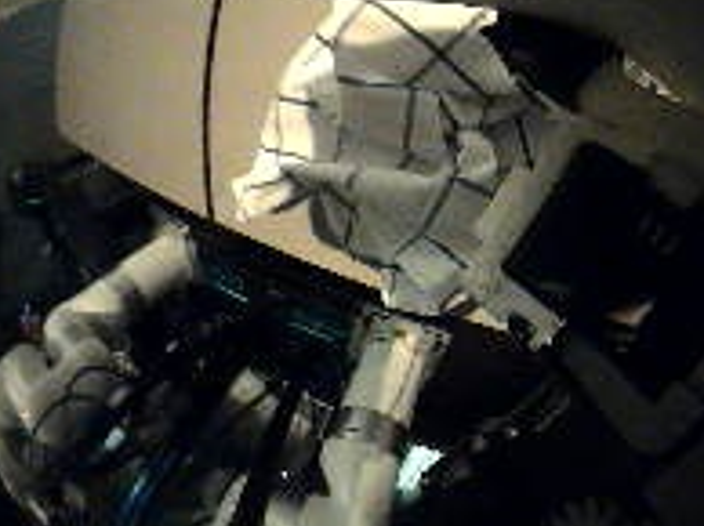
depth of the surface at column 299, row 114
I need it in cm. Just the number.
19.7
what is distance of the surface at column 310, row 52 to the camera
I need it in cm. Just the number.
17.4
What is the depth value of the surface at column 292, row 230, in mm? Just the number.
316
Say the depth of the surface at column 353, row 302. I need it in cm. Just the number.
42.6
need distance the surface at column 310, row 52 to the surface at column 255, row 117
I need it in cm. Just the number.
10.3
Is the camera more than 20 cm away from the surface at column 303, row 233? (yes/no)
yes
